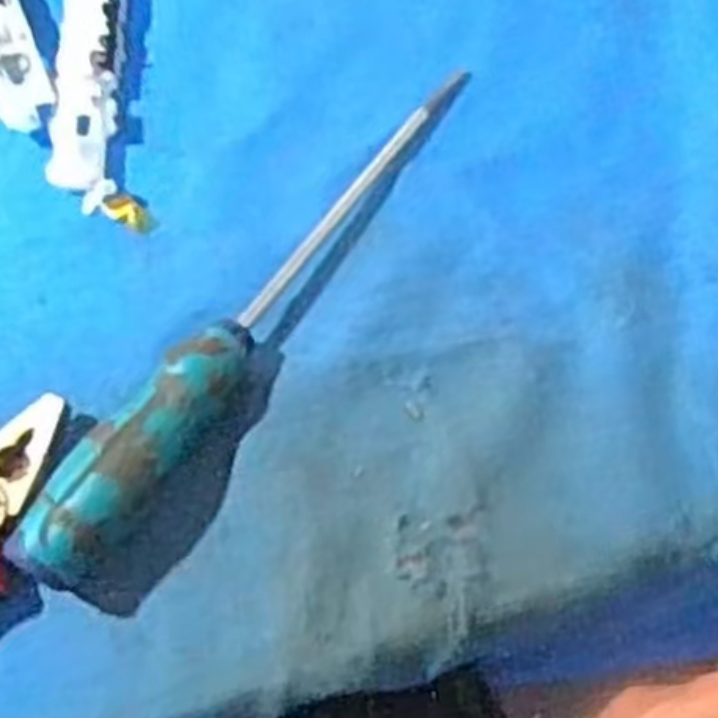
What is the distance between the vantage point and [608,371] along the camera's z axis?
0.40 metres

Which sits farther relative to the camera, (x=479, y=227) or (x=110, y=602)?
(x=479, y=227)

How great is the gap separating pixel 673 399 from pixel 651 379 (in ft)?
0.04

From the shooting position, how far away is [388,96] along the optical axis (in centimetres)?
46.6

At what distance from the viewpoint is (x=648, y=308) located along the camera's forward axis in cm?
40.7

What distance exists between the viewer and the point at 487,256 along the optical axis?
426 millimetres

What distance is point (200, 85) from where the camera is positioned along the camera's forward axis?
480 millimetres

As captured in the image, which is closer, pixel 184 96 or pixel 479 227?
pixel 479 227

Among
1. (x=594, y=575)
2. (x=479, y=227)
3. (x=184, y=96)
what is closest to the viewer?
(x=594, y=575)

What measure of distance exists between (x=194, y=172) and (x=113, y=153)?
0.03 meters

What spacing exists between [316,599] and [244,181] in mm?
174

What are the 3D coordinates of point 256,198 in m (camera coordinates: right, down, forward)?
(-0.040, -0.064, 0.458)

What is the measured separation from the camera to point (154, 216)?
0.46 metres

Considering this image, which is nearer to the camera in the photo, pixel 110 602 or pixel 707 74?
pixel 110 602

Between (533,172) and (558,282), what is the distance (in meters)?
0.05

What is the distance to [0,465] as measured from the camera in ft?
1.34

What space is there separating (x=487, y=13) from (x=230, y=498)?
23.0 cm

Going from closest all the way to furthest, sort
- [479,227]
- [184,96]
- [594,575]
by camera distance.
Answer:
[594,575] → [479,227] → [184,96]

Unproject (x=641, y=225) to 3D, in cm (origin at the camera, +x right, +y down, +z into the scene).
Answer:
(10.9, -5.2, 42.1)

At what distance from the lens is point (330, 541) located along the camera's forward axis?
0.39m

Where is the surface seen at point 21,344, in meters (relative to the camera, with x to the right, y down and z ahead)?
(-0.127, -0.005, 0.443)

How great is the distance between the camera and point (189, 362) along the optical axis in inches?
15.68

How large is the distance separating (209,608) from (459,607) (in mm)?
86
